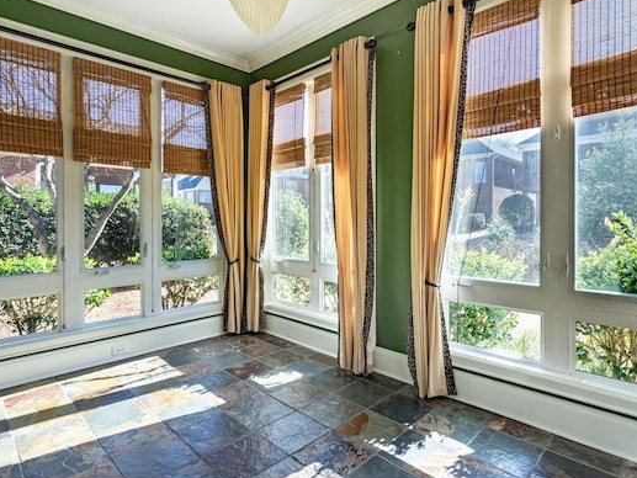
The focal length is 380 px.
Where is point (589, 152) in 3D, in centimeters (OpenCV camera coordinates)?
(164, -52, 215)

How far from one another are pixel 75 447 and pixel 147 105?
3.07 m

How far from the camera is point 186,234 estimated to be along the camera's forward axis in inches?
170

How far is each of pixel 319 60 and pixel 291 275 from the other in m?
2.27

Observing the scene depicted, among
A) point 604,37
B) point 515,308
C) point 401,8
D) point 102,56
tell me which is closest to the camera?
point 604,37

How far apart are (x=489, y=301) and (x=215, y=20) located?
3522 millimetres

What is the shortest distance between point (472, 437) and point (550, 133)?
1963 millimetres

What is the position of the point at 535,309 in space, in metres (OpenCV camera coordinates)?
(1.44, 0.47, 2.37)

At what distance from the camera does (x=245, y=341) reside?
422 cm

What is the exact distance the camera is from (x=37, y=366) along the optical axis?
336 centimetres

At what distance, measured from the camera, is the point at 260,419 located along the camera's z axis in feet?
8.38

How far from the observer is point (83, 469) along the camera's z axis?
210cm

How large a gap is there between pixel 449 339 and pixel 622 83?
6.51ft

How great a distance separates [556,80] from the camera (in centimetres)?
225

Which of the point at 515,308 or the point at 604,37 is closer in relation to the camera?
the point at 604,37

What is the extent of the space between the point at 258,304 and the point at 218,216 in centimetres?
113

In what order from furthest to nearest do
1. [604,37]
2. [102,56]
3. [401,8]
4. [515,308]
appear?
1. [102,56]
2. [401,8]
3. [515,308]
4. [604,37]

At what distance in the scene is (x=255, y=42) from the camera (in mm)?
4157

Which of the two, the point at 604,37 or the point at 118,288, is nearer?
the point at 604,37

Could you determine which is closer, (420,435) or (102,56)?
(420,435)

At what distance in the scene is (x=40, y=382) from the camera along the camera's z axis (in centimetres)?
329

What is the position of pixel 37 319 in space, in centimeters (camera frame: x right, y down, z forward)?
(-244, 71, 348)

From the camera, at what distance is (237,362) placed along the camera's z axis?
3.60 meters
